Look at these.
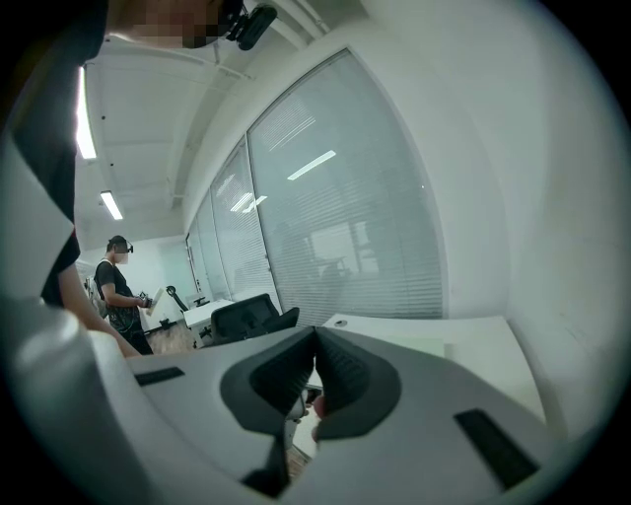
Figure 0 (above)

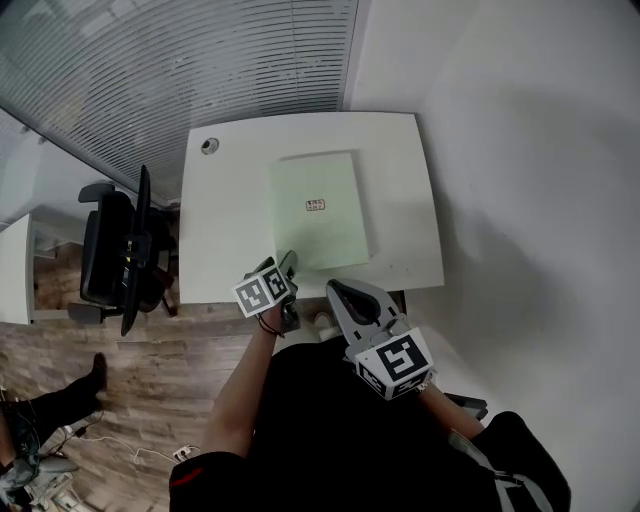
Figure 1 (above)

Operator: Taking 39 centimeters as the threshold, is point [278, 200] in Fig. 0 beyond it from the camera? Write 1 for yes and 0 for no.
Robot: 1
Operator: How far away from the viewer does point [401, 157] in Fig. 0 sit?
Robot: Point [401, 157] in Fig. 0 sits about 50.1 centimeters away.
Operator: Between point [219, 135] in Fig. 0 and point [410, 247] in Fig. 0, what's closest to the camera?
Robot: point [410, 247] in Fig. 0
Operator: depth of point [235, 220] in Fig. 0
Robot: 137.8 centimeters.
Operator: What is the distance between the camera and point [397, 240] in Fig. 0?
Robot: Estimated at 57.7 centimeters.
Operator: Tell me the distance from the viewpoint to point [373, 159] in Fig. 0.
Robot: Around 57.3 centimeters.
